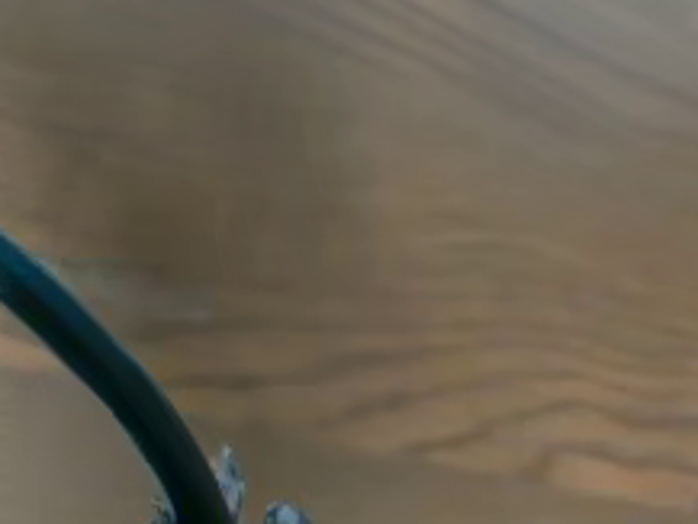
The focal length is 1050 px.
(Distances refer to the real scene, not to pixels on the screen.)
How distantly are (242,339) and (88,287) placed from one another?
0.07 metres

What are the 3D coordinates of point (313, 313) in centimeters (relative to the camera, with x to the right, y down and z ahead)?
(-1.8, 2.3, 47.9)

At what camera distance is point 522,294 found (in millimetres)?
545

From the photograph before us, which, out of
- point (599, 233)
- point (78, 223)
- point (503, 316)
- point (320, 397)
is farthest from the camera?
point (599, 233)

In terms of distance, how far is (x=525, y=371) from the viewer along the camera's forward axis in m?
0.53

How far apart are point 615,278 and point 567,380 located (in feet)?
0.23

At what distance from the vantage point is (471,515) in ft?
1.63

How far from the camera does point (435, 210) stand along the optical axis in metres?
0.53

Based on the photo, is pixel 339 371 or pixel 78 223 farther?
pixel 339 371

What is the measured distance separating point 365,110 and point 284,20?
0.06m

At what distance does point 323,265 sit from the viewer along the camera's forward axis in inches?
19.20

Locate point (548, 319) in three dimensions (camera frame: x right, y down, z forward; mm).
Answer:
(98, 29, 549)

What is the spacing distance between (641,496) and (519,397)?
8.5 cm

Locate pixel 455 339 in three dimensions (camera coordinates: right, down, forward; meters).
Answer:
(0.049, 0.037, 0.516)

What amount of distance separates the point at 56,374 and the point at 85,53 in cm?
14.4

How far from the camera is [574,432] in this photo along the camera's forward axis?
21.23 inches

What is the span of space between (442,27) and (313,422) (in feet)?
0.75

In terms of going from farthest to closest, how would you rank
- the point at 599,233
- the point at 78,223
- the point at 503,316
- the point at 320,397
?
the point at 599,233 → the point at 503,316 → the point at 320,397 → the point at 78,223

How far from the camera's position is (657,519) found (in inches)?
21.76

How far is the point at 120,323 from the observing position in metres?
0.43

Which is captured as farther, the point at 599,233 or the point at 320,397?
the point at 599,233

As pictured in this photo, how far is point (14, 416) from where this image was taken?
1.304 feet

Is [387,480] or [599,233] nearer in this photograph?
[387,480]
